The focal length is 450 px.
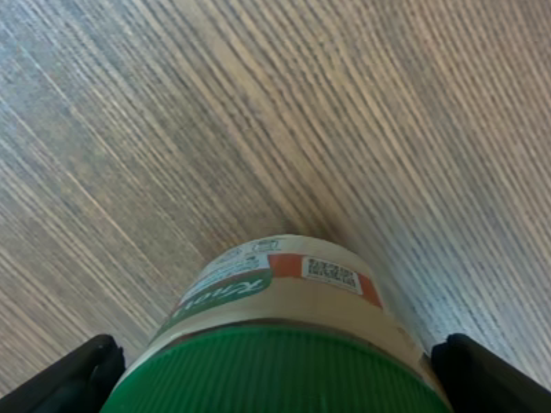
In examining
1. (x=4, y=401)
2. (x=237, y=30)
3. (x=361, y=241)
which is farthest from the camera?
(x=361, y=241)

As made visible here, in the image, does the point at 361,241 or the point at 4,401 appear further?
the point at 361,241

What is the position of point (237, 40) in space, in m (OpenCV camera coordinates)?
(-0.011, -0.047, 0.126)

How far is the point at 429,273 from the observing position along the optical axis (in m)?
0.15

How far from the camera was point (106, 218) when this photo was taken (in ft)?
0.46

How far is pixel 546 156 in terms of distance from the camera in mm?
140

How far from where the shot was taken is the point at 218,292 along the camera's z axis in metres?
0.09

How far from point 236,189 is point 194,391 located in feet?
0.27

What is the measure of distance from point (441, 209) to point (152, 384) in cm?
10.9

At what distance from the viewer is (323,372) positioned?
6.6cm

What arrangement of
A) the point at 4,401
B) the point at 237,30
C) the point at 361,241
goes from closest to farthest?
the point at 4,401, the point at 237,30, the point at 361,241

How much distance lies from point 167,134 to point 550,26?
11.7cm

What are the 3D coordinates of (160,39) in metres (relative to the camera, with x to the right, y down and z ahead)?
(-0.032, -0.047, 0.125)

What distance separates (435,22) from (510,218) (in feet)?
0.22

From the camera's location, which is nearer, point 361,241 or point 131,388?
point 131,388

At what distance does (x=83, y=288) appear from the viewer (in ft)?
0.49

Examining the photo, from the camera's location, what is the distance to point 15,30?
0.12m

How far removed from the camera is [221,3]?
0.404 ft

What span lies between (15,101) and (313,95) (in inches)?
3.40

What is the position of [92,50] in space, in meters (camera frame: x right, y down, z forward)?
(-0.051, -0.044, 0.126)

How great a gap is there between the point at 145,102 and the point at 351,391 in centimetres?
10.0

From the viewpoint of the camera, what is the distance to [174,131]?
0.438 ft
